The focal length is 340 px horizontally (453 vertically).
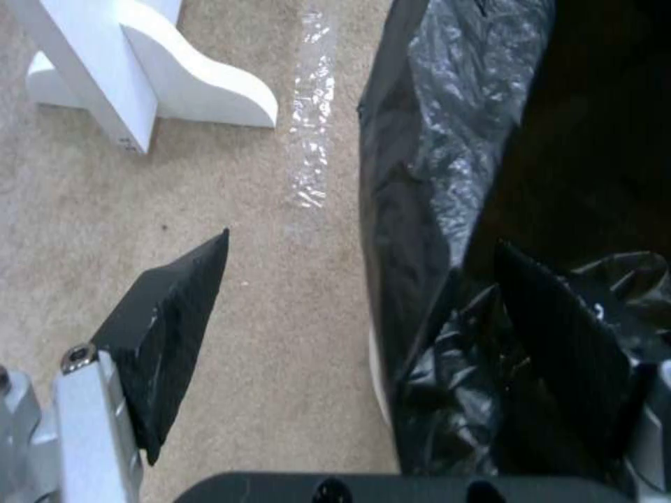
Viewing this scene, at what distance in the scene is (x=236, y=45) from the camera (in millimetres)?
464

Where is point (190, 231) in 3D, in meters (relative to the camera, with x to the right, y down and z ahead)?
(-0.172, -0.016, 0.403)

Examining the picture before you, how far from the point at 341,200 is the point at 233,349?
177 millimetres

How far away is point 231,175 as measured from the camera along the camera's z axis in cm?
42.0

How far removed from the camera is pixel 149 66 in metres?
0.370

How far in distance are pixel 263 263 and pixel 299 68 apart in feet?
0.676

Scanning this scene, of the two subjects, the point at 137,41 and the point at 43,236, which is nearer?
the point at 137,41

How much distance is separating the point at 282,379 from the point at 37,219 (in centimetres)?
32.4

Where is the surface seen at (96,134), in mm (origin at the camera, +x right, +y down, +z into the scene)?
(-302, -108, 425)

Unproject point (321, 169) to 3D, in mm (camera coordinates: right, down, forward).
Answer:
(-18, -74, 422)

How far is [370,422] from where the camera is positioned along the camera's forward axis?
35.0 cm

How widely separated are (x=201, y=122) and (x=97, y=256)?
0.171 metres

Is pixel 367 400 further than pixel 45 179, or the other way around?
pixel 45 179

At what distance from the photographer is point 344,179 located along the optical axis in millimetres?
418

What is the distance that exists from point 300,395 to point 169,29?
0.321 meters

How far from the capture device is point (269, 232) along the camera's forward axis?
0.403 meters

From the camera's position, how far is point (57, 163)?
0.415m

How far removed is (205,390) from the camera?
14.18 inches

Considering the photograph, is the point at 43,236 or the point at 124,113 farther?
the point at 43,236

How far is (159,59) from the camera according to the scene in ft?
1.195

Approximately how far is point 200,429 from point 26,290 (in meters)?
0.233
